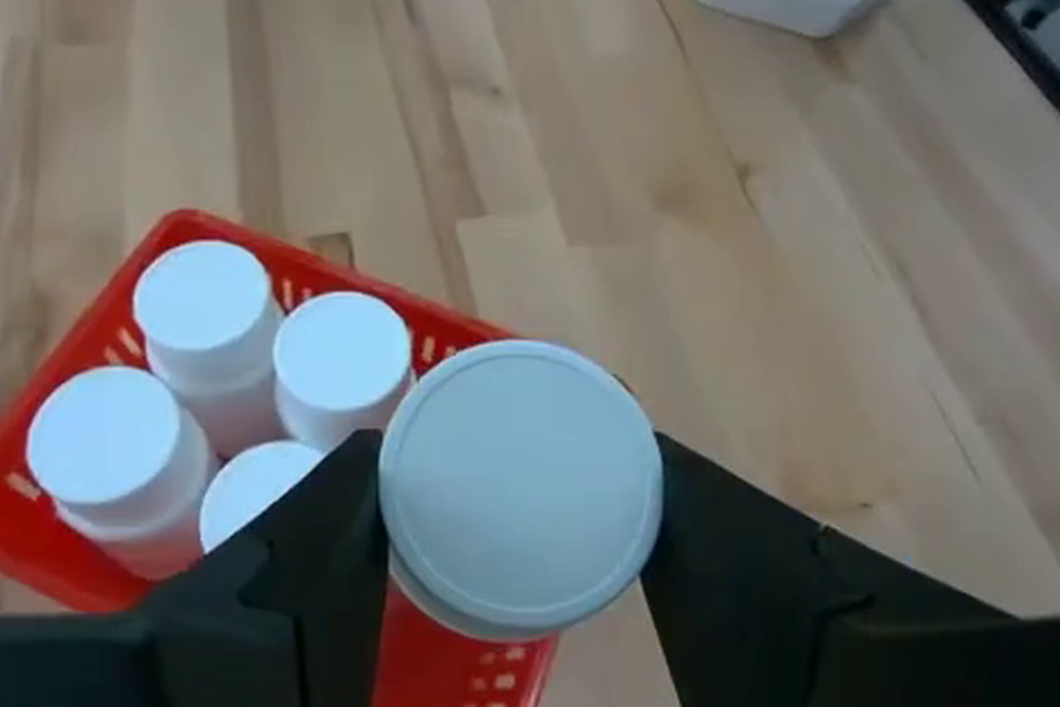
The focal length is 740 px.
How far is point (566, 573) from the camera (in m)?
0.087
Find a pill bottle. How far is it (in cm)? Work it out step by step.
Position in the image: (518, 500)
Opposite edges: (520, 340), (520, 639)
Span in the image = 639 − 340 = 299 px
Real span ≈ 3.7 cm
Depth = focal length × real span / span in the image = 740 × 3.7 / 299 = 9.2 cm
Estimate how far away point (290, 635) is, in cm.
5.9
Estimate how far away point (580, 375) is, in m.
0.096
